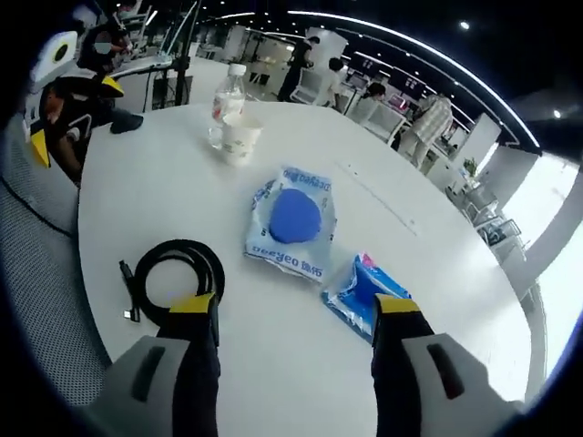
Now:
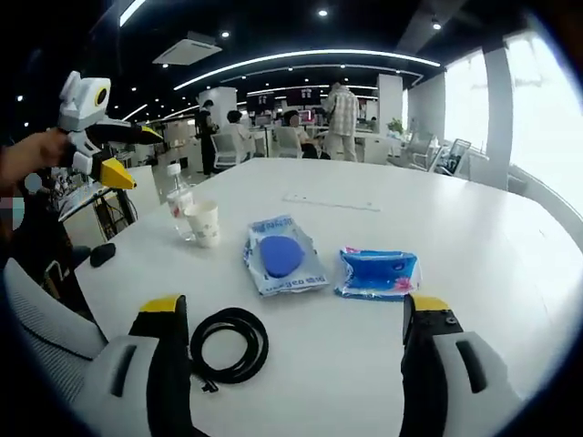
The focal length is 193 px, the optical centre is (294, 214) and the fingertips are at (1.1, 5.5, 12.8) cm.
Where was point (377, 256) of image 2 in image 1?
[388, 288]
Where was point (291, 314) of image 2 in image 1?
[263, 290]
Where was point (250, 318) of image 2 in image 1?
[216, 267]
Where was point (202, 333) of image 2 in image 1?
[160, 254]
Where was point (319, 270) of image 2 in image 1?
[322, 262]
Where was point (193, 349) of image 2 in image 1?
[141, 265]
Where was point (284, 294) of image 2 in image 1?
[269, 265]
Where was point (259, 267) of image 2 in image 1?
[264, 215]
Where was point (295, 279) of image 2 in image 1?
[291, 256]
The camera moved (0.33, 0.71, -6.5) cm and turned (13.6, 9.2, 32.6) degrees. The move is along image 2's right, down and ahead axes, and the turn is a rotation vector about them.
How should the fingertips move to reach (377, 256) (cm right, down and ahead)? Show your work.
Same point in image 1: (388, 288)
Lens distortion: too large to triangulate
Depth by eye ≈ 27.3 cm
Right of the camera ≈ 12.8 cm
Down from the camera ≈ 6.4 cm
From the fingertips = (right, down, depth) − fingertips = (12.8, 6.4, 27.3) − (1.1, 5.5, 12.8) = (11.7, 0.9, 14.5) cm
Between the fingers? no
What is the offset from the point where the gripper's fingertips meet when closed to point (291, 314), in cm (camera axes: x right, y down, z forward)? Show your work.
Same point in image 1: (263, 290)
Lens distortion: too large to triangulate
Depth by eye ≈ 24.1 cm
Right of the camera ≈ -0.5 cm
Down from the camera ≈ 13.9 cm
From the fingertips = (right, down, depth) − fingertips = (-0.5, 13.9, 24.1) − (1.1, 5.5, 12.8) = (-1.6, 8.4, 11.3) cm
Between the fingers? no
